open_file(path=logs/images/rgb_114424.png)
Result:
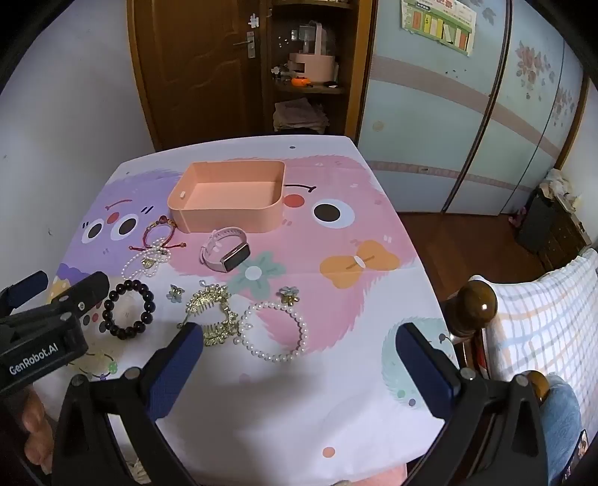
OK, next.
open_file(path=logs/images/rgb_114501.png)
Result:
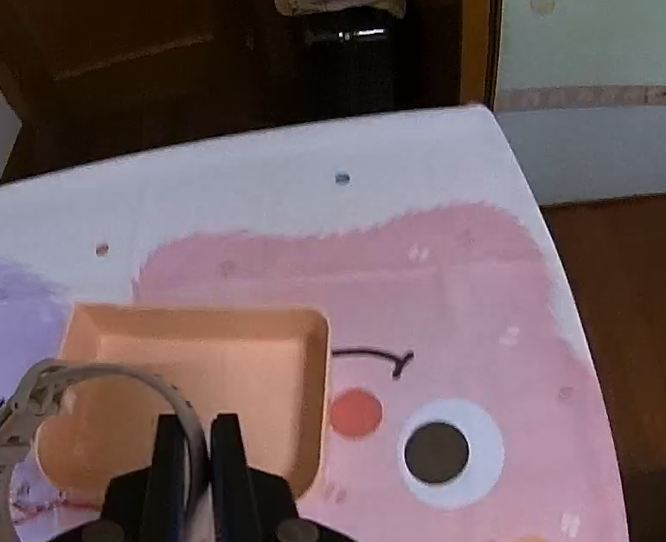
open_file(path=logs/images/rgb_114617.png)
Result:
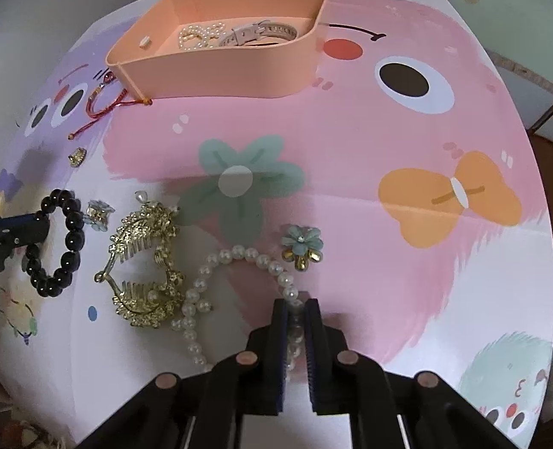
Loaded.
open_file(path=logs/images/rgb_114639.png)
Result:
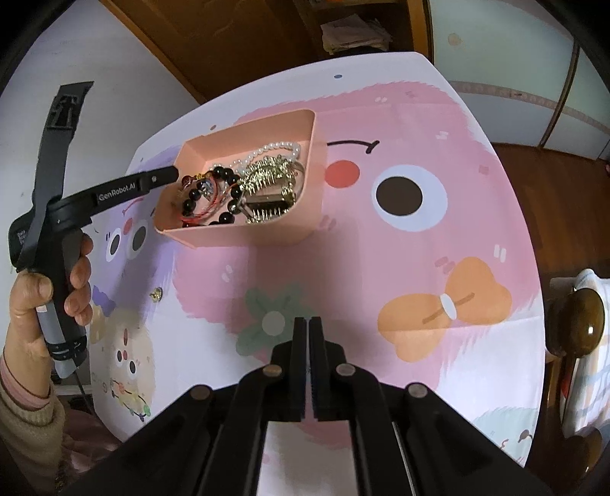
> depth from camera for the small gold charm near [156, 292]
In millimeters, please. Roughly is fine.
240 mm.
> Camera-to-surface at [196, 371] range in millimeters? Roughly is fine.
Around 198 mm.
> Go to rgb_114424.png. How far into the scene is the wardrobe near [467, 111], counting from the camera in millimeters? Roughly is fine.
I'd estimate 745 mm.
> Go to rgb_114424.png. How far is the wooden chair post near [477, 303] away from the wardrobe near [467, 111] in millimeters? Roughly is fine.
approx 1034 mm
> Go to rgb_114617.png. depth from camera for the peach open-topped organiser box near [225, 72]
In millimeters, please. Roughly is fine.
I'd say 151 mm.
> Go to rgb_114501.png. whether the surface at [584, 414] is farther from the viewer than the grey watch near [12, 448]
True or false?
true
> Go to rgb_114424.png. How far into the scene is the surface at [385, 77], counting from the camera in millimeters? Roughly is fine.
About 666 mm.
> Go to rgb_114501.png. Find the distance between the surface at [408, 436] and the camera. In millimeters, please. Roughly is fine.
I'd say 320 mm.
